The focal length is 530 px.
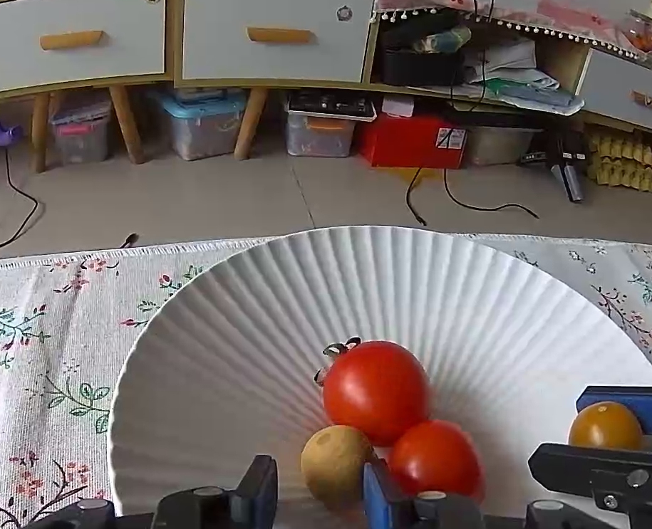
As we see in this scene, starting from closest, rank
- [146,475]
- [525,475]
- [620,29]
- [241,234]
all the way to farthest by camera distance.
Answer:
[146,475]
[525,475]
[241,234]
[620,29]

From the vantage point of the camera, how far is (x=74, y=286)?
25.0 centimetres

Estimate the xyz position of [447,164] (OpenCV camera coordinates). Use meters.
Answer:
(0.276, -0.236, 1.191)

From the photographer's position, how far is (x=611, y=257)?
343 millimetres

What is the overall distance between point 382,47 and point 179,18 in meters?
0.394

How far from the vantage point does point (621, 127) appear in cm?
121.3

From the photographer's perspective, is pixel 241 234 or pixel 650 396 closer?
pixel 650 396

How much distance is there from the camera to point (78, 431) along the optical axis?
184 millimetres

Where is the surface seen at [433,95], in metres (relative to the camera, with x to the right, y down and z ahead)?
(0.226, -0.365, 1.077)

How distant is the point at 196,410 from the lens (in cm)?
16.8

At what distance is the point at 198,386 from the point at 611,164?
4.735 ft

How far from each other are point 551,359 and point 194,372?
146mm

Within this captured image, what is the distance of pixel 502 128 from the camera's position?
119.1 cm

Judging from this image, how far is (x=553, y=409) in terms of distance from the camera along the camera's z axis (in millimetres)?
196

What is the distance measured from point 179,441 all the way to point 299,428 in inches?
1.93

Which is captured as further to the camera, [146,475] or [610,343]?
[610,343]

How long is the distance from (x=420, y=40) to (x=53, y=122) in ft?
2.473

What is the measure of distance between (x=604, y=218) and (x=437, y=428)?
3.972 ft

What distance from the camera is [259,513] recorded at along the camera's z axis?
0.104 meters

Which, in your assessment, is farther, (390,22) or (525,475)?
(390,22)

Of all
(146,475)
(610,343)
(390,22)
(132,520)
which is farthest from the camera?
(390,22)

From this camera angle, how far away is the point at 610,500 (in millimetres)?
126

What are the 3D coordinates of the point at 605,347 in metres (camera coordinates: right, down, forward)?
(0.119, 0.032, 0.203)
